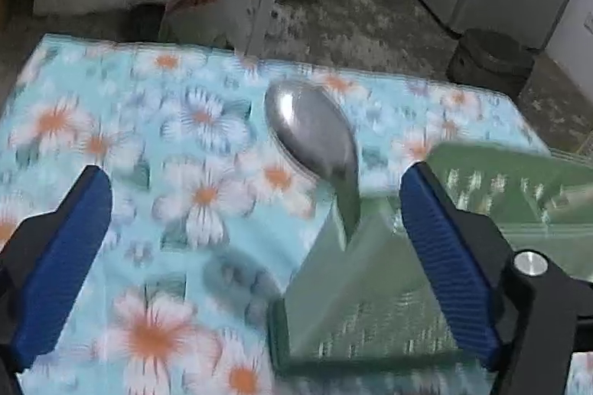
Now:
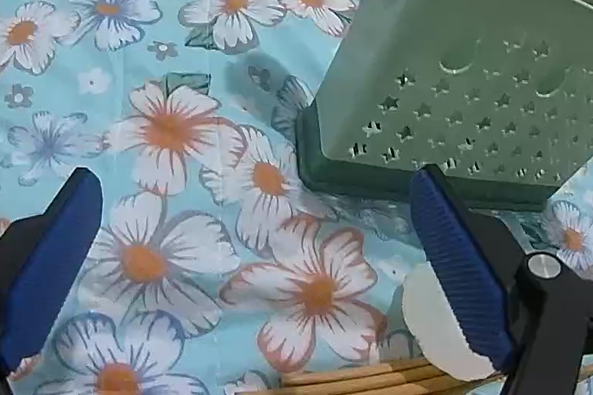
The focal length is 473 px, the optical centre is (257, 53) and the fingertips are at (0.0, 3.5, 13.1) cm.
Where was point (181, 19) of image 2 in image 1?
[155, 214]
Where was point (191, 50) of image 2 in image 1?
[167, 250]
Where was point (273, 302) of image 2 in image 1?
out of view
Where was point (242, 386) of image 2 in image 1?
out of view
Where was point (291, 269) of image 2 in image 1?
out of view
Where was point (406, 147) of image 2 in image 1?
[368, 344]
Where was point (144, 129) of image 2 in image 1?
[128, 339]
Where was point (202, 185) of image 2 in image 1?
[185, 391]
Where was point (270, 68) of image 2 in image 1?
[242, 264]
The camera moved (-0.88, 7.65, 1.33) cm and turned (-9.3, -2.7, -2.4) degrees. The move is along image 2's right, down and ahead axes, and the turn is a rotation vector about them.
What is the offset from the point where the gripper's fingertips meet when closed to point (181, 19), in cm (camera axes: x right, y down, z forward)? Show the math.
Match in image 1: (155, 214)
Lens distortion: too large to triangulate
Depth: about 29.2 cm
Right of the camera = (x - centre x) * depth / focal length = (181 - 257) * 29.2 / 473 = -4.7 cm
Down from the camera = (y - centre y) * depth / focal length = (19 - 53) * 29.2 / 473 = -2.1 cm
From the fingertips = (right, down, depth) - fingertips = (-4.7, -2.1, 29.2) - (0.0, 3.5, 13.1) = (-4.7, -5.6, 16.1) cm
Would the fingertips close on that exact spot? no
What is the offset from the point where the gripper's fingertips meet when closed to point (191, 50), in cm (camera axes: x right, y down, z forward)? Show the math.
Match in image 1: (167, 250)
Lens distortion: too large to triangulate
Depth: about 27.3 cm
Right of the camera = (x - centre x) * depth / focal length = (191 - 257) * 27.3 / 473 = -3.8 cm
Down from the camera = (y - centre y) * depth / focal length = (50 - 53) * 27.3 / 473 = -0.2 cm
From the fingertips = (right, down, depth) - fingertips = (-3.8, -0.2, 27.3) - (0.0, 3.5, 13.1) = (-3.8, -3.7, 14.2) cm
Would the fingertips close on that exact spot? no
